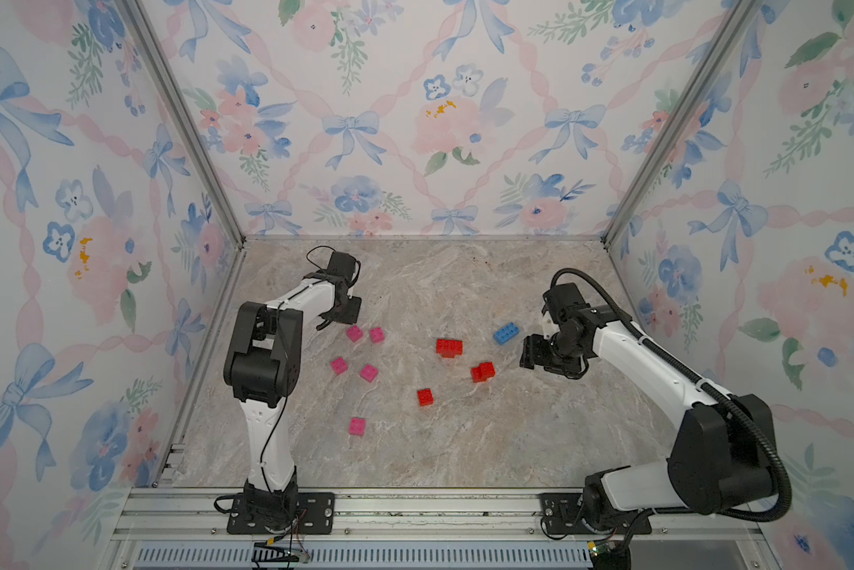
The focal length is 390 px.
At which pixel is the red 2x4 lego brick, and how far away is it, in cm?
(445, 348), 95.1 cm
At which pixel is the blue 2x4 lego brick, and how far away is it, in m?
(506, 333), 0.993 m
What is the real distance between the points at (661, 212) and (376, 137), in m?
0.78
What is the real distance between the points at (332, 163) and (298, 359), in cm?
64.3
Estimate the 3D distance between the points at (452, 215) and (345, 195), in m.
0.33
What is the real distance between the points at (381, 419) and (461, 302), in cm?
38.7
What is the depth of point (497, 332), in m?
1.00
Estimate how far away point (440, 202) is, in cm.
117.1
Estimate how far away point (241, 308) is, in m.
0.57
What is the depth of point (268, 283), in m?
1.12
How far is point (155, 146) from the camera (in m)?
0.86
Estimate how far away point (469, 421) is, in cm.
87.4
